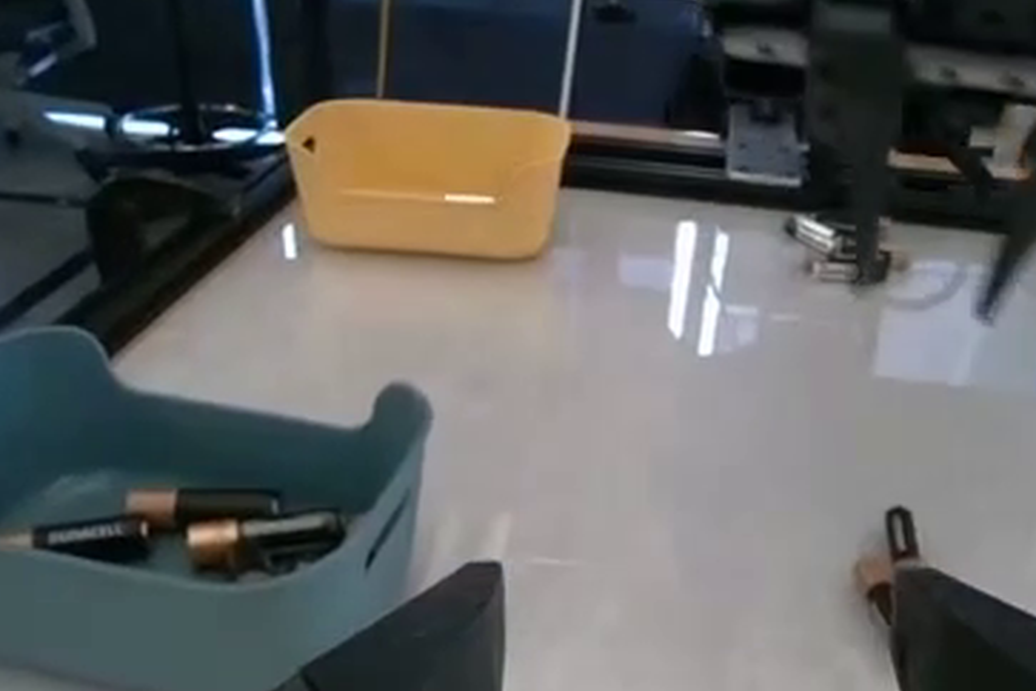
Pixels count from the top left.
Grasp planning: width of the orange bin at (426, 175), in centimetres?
My estimate is 14.2 cm.
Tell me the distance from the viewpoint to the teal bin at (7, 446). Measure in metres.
Close to 0.304 m.
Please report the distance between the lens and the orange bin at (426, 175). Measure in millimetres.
Roughly 572 mm.
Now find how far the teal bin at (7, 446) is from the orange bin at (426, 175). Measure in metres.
Roughly 0.328 m in a straight line.
